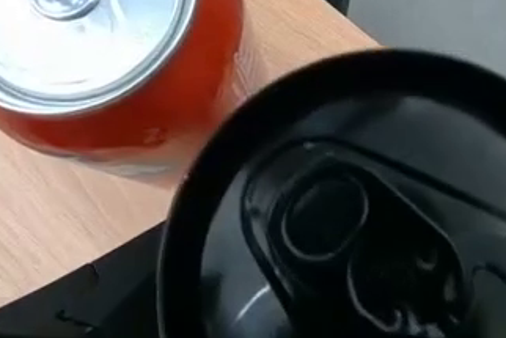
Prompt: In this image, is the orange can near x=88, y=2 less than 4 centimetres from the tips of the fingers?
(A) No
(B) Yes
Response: A

